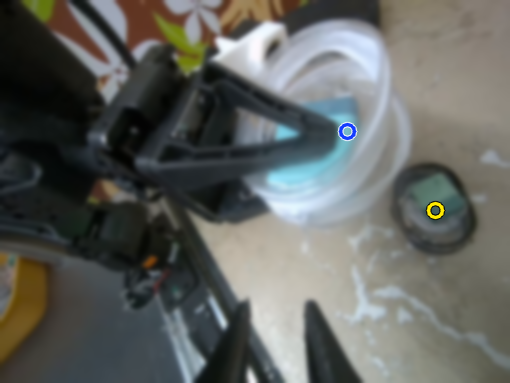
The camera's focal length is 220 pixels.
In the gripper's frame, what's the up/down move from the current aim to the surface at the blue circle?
up by 7 cm
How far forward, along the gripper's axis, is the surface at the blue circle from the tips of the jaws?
4 cm
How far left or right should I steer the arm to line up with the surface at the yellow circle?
right by 19 cm
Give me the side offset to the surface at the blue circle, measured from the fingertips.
right by 3 cm
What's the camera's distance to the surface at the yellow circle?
26 cm
